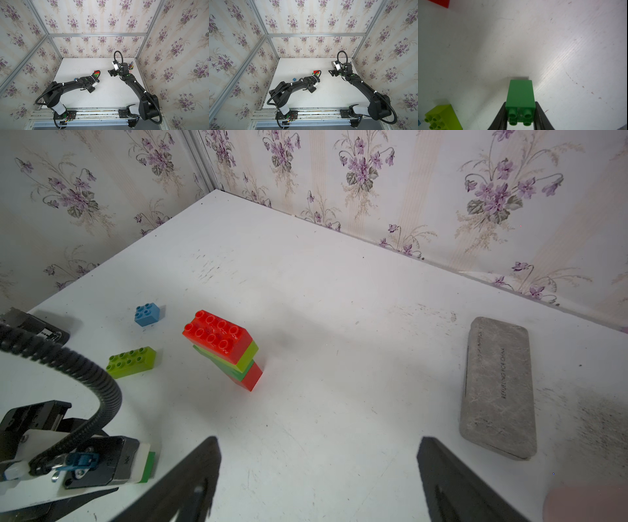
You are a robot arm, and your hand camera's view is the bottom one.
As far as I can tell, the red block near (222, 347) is twenty-one centimetres from the camera.
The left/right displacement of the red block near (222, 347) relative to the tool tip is nine centimetres left.
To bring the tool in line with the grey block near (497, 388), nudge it right.
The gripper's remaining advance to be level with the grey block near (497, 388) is fifteen centimetres.
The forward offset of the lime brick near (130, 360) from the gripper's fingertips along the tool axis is twenty-three centimetres.
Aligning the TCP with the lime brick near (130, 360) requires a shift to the left.
